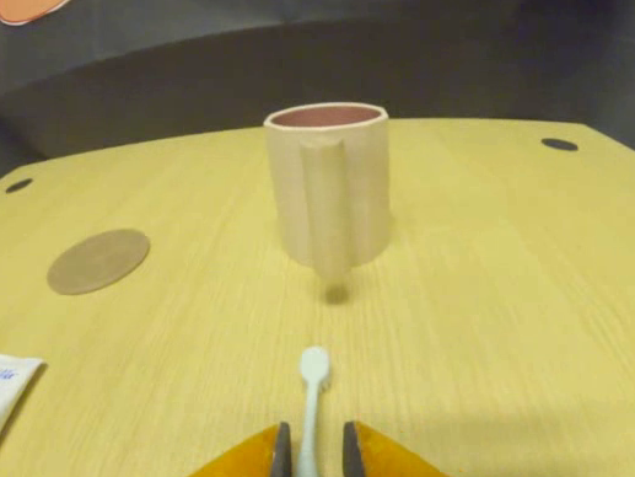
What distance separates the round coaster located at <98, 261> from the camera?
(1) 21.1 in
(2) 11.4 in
(2) 11.4 in
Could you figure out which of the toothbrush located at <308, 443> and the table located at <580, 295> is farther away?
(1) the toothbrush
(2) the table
(2) the table
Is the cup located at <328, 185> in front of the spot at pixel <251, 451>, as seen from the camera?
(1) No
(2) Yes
(1) No
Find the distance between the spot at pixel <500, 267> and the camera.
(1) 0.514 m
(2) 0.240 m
(2) 0.240 m
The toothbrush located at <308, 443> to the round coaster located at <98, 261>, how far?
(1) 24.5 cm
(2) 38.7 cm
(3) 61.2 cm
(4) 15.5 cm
(1) 24.5 cm
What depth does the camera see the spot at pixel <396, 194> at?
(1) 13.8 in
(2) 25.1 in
(1) 13.8 in
